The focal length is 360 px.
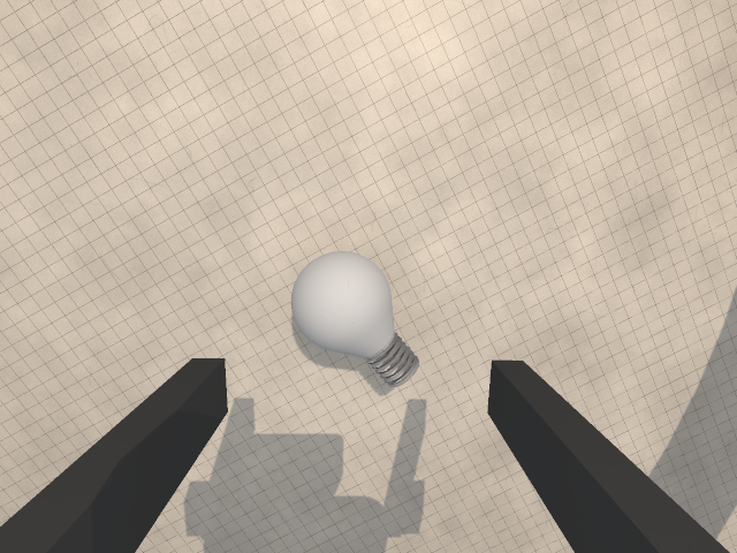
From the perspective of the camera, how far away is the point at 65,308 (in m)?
0.24

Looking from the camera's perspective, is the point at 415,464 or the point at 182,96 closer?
the point at 182,96

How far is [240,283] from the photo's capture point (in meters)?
0.24

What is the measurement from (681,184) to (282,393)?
1.008 feet

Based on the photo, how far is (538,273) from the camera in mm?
250

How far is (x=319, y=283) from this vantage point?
0.19 metres

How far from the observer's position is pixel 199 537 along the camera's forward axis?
0.907 ft

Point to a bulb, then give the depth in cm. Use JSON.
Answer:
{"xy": [351, 313], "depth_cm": 18.8}

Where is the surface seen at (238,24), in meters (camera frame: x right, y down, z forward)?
(-0.076, -0.148, 0.213)

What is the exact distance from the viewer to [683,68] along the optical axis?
0.753ft

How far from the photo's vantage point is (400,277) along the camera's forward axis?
24.6 centimetres

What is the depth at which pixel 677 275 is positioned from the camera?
256 millimetres

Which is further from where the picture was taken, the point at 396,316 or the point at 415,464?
the point at 415,464

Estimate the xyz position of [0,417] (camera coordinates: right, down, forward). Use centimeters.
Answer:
(-25.4, 9.8, 25.1)

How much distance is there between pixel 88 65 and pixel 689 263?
1.338ft

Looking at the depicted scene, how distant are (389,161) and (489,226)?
0.08 metres

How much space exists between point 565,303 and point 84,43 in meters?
0.34

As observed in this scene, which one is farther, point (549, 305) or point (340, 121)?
point (549, 305)
